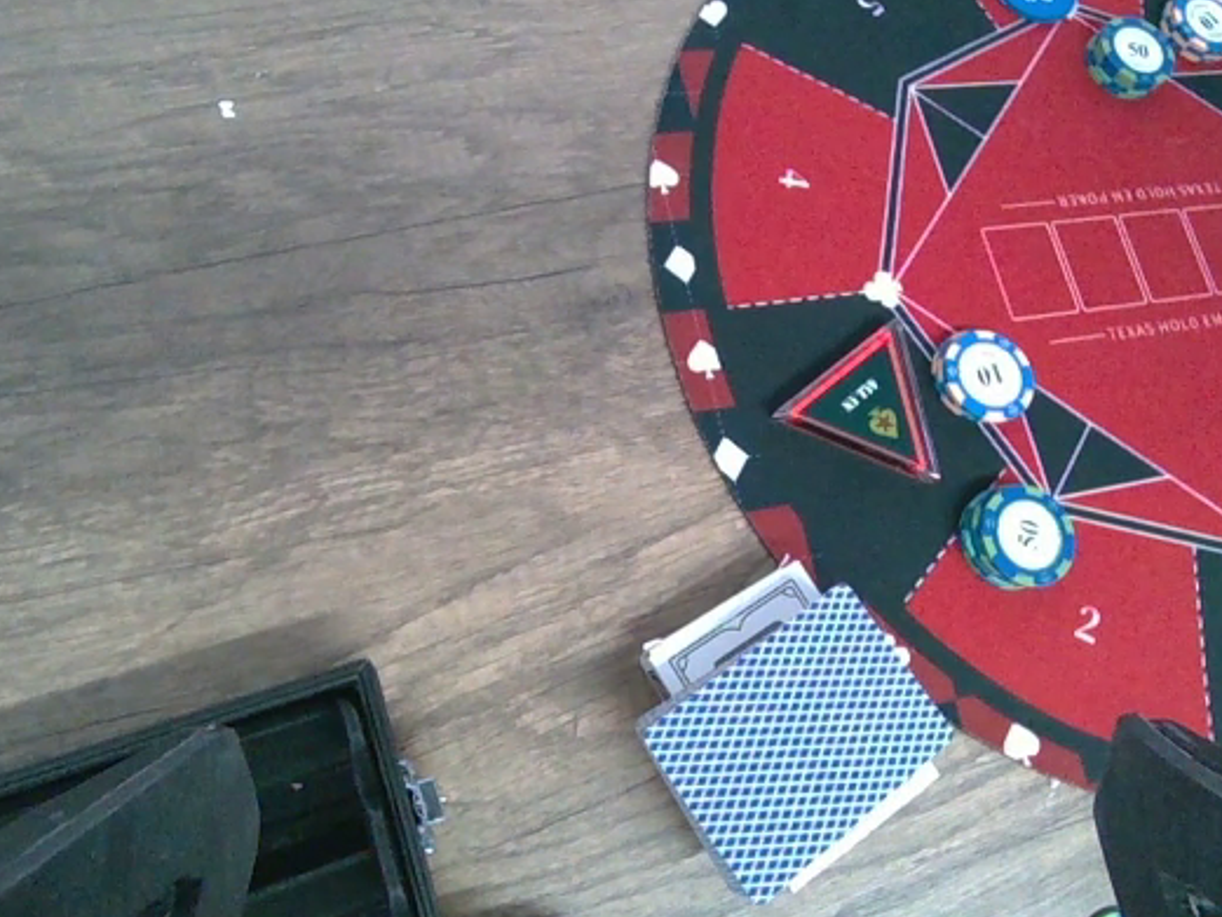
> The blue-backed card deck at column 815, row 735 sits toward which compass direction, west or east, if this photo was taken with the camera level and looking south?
West.
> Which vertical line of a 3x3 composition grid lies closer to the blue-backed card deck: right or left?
Right.
